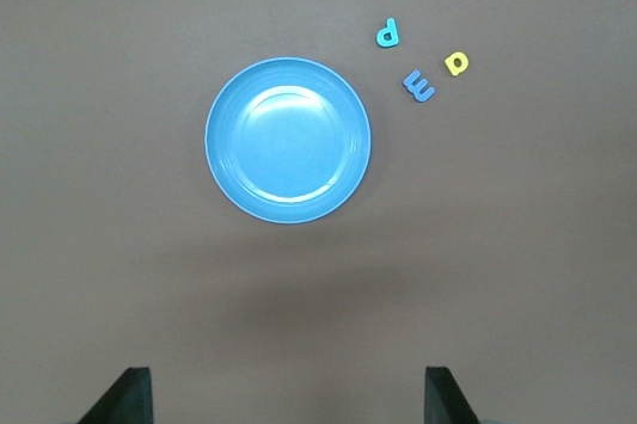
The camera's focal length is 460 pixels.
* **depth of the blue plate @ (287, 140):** 23 inches.
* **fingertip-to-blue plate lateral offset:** 1 inch left.
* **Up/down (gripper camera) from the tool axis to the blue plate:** Up.
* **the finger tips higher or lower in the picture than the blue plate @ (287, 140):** Lower.
